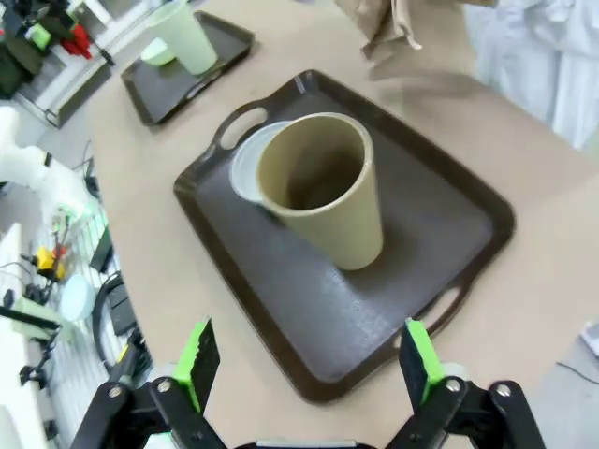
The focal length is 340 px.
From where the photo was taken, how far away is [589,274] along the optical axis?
268 millimetres

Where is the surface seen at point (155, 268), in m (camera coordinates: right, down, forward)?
(-0.221, 0.055, 0.473)

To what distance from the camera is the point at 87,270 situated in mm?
751

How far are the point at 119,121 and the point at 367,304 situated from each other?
711 millimetres

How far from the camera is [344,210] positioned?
231 mm

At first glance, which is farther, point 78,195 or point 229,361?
point 78,195

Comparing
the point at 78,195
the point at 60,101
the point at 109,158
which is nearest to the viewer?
the point at 109,158

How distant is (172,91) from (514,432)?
2.503 ft

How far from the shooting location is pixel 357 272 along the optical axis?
362mm

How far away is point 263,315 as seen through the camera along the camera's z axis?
37.2 cm

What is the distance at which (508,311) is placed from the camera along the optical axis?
0.292 meters

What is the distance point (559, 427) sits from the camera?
224 millimetres

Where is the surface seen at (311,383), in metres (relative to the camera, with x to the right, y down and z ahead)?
(0.008, 0.155, 0.326)

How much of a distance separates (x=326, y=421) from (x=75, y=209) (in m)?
0.878

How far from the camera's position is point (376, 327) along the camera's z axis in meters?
0.332

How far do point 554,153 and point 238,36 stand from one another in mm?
634

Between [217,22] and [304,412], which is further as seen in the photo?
[217,22]

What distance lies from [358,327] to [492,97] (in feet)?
1.148

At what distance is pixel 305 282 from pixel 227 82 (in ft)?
1.400

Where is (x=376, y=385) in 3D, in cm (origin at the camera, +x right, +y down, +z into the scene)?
(7.3, 15.4, 31.1)

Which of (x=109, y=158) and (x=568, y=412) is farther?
(x=109, y=158)

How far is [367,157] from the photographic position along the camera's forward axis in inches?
8.95

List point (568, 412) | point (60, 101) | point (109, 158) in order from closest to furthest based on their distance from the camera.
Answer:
point (568, 412) < point (109, 158) < point (60, 101)
